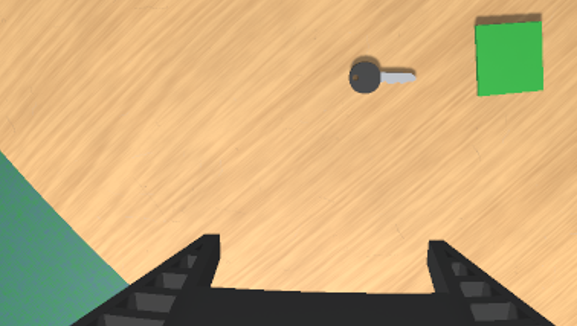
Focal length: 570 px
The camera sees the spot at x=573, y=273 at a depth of 16.6 inches.
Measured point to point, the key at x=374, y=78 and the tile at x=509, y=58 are 3.7 inches apart.
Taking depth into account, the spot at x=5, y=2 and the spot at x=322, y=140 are 9.7 inches apart.
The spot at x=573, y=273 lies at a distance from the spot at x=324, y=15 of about 11.3 inches.
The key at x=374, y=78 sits 14.7 inches from the camera.
